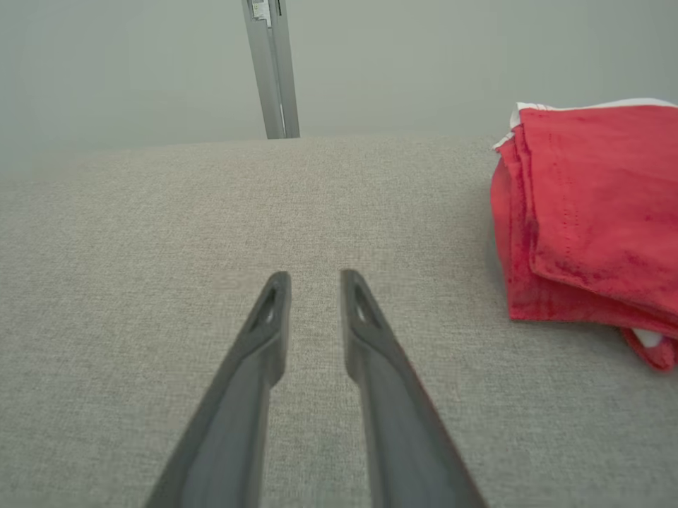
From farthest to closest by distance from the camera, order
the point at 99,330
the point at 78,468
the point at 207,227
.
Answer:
the point at 207,227
the point at 99,330
the point at 78,468

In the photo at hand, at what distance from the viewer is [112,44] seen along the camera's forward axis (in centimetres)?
58.3

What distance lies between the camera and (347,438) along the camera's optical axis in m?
0.155

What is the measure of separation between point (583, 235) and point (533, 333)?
0.187 ft

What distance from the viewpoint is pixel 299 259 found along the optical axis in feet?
0.767

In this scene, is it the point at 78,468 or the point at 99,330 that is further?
the point at 99,330

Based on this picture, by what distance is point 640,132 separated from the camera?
0.658 ft

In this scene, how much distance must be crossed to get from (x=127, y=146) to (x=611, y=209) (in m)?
0.826

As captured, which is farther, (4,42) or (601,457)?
(4,42)

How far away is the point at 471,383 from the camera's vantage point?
17.3cm

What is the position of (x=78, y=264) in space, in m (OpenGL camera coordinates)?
(-0.195, -0.008, -0.239)

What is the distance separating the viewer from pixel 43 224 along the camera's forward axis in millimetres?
285

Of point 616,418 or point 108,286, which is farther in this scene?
point 108,286

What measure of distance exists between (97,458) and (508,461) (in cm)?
17.8

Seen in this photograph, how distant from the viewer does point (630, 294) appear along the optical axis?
160 millimetres

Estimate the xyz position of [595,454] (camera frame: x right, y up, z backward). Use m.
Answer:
(0.106, -0.083, -0.151)

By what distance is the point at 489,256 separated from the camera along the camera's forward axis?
0.234 meters

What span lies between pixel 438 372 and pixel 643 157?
15.2 cm

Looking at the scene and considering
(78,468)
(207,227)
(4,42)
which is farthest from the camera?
(4,42)

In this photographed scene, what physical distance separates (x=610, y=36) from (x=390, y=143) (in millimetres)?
469

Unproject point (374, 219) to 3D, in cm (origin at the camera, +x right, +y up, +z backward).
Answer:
(2.6, 2.5, -26.4)

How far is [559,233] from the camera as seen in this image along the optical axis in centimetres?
16.6

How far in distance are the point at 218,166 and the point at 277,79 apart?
37.4 centimetres
